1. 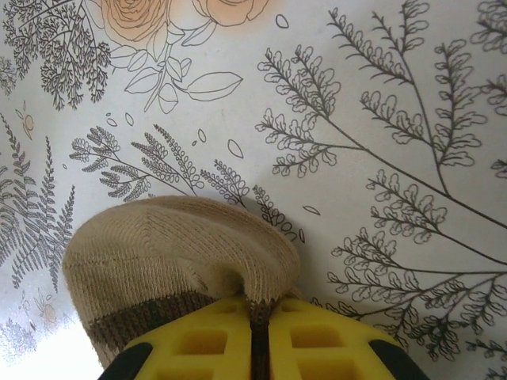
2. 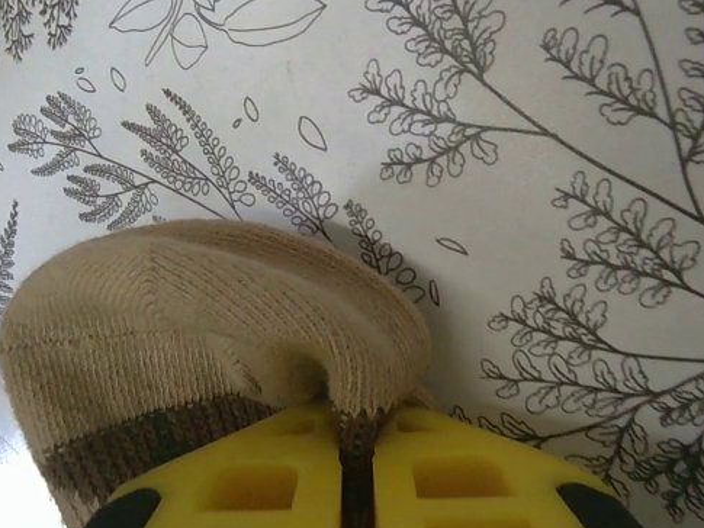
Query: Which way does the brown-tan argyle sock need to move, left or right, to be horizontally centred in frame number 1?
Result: right
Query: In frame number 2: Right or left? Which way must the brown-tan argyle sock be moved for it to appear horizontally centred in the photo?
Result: right
